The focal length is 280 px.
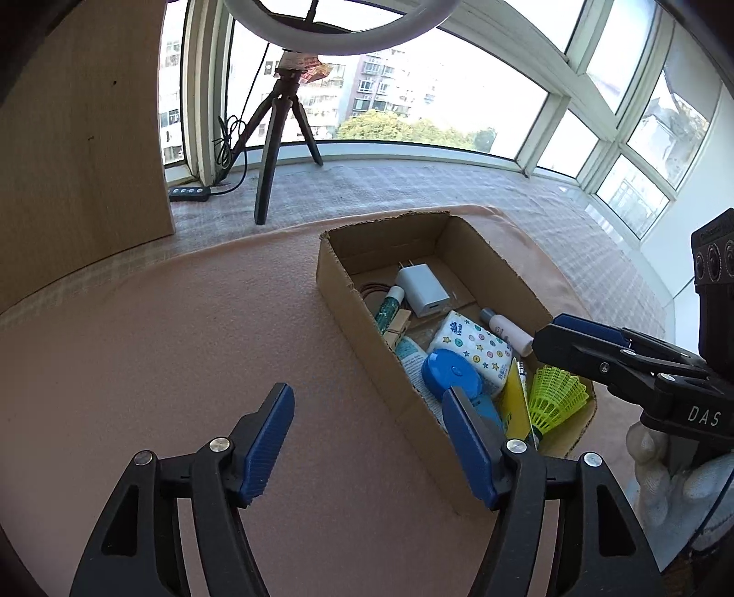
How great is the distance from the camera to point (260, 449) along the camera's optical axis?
0.243 ft

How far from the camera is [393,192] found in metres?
0.429

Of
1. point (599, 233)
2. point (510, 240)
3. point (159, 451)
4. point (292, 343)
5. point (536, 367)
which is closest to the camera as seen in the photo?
point (159, 451)

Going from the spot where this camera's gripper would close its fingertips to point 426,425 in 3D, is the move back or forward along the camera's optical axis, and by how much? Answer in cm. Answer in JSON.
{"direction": "forward", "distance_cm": 3.9}

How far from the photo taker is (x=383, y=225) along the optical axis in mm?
262

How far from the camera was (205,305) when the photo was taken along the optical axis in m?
0.233

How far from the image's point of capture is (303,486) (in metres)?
0.169

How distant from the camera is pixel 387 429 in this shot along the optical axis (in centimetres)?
20.9

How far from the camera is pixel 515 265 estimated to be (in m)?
0.385

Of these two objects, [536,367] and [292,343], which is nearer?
[292,343]

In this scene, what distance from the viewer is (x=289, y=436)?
189 millimetres

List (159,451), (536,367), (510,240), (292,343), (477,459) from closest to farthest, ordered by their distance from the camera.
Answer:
(477,459) < (159,451) < (292,343) < (536,367) < (510,240)

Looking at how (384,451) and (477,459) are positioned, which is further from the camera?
(384,451)

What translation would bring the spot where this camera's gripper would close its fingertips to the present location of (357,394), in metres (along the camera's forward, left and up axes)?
(0.090, 0.009, -0.031)

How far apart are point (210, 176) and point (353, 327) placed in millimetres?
330

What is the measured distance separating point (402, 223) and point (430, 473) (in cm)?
23.0

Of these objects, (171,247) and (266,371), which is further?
(171,247)

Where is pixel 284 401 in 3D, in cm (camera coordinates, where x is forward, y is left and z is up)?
(10.2, 3.2, -3.4)

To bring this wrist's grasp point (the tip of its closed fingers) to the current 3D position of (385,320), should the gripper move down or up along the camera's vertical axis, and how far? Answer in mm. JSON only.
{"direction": "up", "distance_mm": 29}

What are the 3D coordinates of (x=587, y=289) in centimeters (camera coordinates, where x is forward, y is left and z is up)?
(42.5, -42.4, 4.6)

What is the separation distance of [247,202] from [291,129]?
0.608 ft

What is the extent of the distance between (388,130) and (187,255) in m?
0.462

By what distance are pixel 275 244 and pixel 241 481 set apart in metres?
0.274

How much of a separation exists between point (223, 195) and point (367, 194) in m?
0.216

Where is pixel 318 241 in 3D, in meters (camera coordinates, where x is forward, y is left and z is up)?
(0.312, 0.058, 0.082)

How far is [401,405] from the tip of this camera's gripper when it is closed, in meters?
0.075

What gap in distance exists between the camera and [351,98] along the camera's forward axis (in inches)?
15.99
